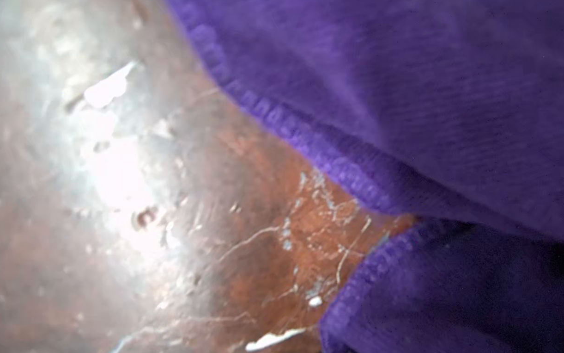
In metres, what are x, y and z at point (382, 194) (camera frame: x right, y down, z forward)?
(0.025, 0.004, 0.074)

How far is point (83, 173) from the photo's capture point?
8.4cm

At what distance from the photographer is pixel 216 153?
0.272ft

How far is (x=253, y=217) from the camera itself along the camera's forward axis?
0.09 metres

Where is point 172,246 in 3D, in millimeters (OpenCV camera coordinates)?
(-28, 17, 87)

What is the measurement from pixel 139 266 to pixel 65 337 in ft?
0.09

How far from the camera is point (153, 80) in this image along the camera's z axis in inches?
3.14

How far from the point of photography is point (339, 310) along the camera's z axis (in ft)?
0.29

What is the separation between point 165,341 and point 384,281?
0.207 ft

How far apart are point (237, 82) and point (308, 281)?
2.10 inches

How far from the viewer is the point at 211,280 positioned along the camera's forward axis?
0.09 metres

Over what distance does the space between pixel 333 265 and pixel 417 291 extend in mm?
25

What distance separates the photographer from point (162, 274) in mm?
89

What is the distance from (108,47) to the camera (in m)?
0.08

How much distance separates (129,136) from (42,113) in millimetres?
18

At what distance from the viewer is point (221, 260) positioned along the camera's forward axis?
88mm

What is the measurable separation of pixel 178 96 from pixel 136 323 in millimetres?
58

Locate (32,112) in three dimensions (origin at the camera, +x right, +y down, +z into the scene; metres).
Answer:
(-0.055, -0.013, 0.082)
